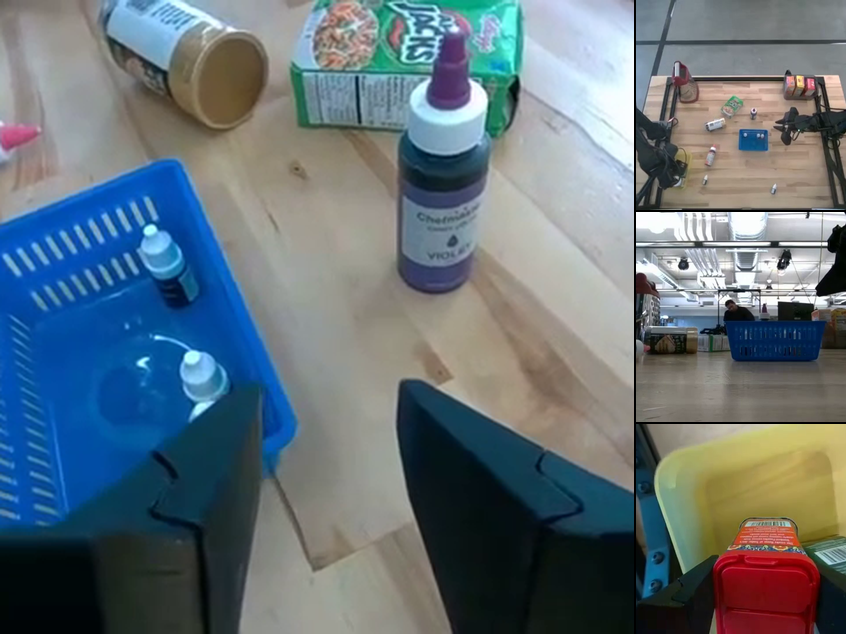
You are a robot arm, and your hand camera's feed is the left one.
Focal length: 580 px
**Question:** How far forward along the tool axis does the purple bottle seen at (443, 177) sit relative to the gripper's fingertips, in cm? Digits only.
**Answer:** 12.0

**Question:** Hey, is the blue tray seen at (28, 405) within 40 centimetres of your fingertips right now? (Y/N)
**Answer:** Y

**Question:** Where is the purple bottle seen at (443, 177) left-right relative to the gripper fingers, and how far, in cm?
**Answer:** right by 4.7

